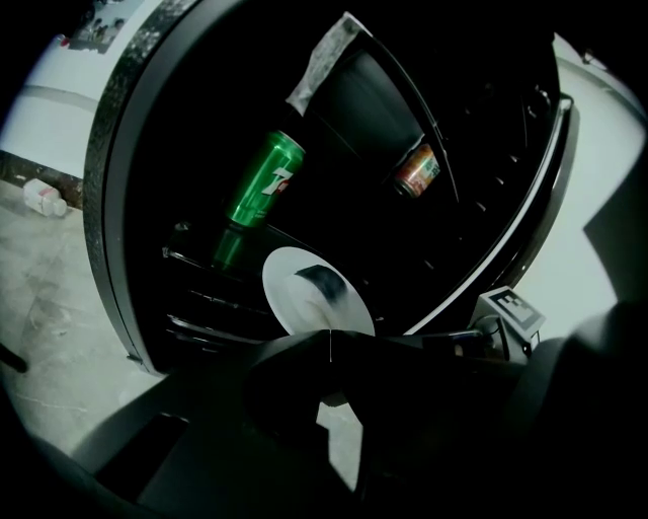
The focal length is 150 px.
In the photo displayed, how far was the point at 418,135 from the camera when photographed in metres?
0.27

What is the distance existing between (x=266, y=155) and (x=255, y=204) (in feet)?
0.17

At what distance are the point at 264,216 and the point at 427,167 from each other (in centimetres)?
28.0

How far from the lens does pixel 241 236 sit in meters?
0.18

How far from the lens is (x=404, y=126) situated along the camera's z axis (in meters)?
0.25

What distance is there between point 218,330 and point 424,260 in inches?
13.21

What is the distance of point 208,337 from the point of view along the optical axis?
16.6cm

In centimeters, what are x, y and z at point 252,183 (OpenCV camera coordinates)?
(-7.6, -7.5, 13.7)

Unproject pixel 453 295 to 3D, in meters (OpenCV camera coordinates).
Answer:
(0.205, 0.061, 0.207)

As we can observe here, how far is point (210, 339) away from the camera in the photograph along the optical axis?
17.2 centimetres

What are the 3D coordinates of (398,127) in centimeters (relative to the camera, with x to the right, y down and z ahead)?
(15.0, -28.2, 25.1)

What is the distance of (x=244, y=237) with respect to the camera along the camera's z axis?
0.624ft

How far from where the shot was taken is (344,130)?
9.43 inches

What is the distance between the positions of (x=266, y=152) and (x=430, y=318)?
324mm

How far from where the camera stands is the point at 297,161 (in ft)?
0.47

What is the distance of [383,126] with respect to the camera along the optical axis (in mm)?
247
